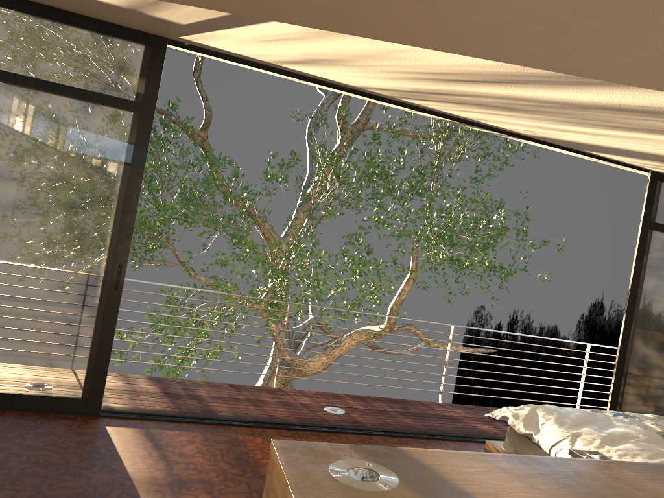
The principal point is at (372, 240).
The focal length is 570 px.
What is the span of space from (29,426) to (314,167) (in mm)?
11130

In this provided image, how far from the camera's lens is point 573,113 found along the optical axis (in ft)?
9.40

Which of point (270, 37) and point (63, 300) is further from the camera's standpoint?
point (63, 300)

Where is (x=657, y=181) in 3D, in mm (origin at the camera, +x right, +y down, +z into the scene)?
(2499, -513, 5022)

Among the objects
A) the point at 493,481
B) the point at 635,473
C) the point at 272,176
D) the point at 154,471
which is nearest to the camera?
the point at 493,481

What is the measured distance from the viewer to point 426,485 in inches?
44.4

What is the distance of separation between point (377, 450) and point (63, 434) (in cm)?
284

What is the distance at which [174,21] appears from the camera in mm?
2946

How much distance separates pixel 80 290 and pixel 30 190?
0.68 m

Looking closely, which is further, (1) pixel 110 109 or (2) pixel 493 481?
(1) pixel 110 109

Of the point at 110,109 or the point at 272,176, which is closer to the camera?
the point at 110,109

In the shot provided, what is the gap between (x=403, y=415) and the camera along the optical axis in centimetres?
492

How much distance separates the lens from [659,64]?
5.75 feet

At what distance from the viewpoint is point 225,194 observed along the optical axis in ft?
26.8

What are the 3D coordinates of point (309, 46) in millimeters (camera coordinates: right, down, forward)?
(-295, -920, 2718)

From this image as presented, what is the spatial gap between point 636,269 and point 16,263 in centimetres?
473

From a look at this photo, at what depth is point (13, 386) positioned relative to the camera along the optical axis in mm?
3549

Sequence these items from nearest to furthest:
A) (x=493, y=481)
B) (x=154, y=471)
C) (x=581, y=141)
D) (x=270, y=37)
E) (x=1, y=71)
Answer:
1. (x=493, y=481)
2. (x=270, y=37)
3. (x=154, y=471)
4. (x=1, y=71)
5. (x=581, y=141)

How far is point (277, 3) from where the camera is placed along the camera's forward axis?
6.98 feet

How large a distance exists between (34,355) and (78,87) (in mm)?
1691

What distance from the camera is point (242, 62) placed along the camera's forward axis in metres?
3.94

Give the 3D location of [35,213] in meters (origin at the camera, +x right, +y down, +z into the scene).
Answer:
(-2.08, -0.17, 3.54)

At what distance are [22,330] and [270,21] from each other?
258 cm
